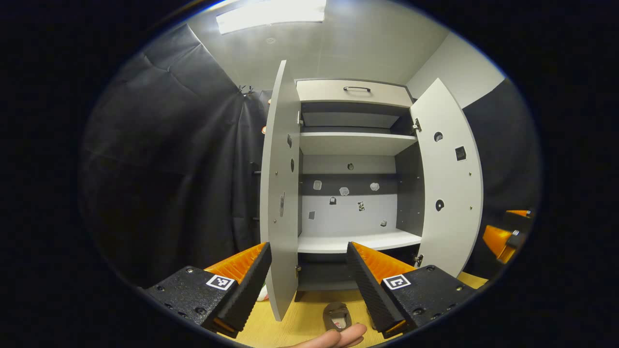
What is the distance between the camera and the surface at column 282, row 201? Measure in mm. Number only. 312
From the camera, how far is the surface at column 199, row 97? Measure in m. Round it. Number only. 0.49
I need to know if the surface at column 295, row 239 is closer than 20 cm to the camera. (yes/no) No
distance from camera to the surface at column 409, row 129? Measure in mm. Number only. 542
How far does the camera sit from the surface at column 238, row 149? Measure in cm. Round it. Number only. 84
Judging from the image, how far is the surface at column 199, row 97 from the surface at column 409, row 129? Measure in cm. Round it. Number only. 96
